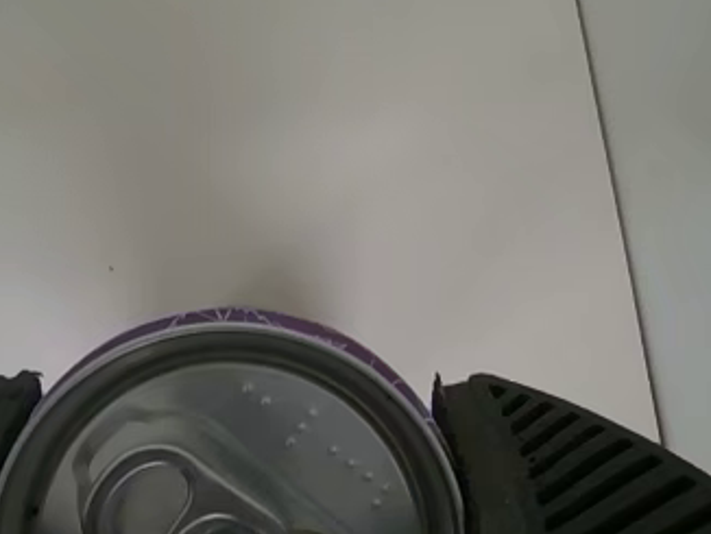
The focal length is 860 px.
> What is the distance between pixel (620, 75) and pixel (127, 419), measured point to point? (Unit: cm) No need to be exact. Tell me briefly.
The distance separating pixel (620, 75) and pixel (127, 419) is roughly 18 cm.
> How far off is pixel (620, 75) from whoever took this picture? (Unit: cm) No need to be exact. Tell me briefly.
Pixel (620, 75) sits 23 cm from the camera.
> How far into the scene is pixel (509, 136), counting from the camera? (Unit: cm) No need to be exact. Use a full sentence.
In this image, the depth of pixel (509, 136) is roughly 24 cm.
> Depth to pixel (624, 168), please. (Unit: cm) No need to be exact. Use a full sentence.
As far as I can tell, pixel (624, 168) is 23 cm from the camera.
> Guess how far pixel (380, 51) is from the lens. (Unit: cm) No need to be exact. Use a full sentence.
As far as I can tell, pixel (380, 51) is 24 cm from the camera.
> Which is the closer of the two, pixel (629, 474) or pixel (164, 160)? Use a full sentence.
Between pixel (629, 474) and pixel (164, 160), the one that comes first in depth is pixel (629, 474).
